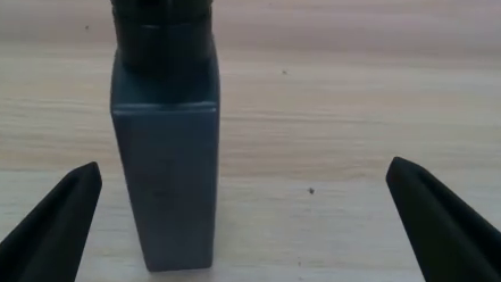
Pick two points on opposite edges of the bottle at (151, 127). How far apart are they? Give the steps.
Real span: about 3.3 cm
Edges: (114, 128), (218, 126)
Span in pixels = sqrt((218 - 114)^2 + (128 - 126)^2) = 104 px
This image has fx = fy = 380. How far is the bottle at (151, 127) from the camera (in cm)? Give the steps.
Distance = focal length * real span / span in pixels = 380 * 3.3 / 104 = 12.1 cm
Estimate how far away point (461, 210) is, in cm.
9.5
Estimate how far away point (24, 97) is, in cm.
28.8
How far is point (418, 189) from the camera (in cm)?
10.6
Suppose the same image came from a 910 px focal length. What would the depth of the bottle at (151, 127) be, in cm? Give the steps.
Distance = focal length * real span / span in pixels = 910 * 3.3 / 104 = 28.9 cm
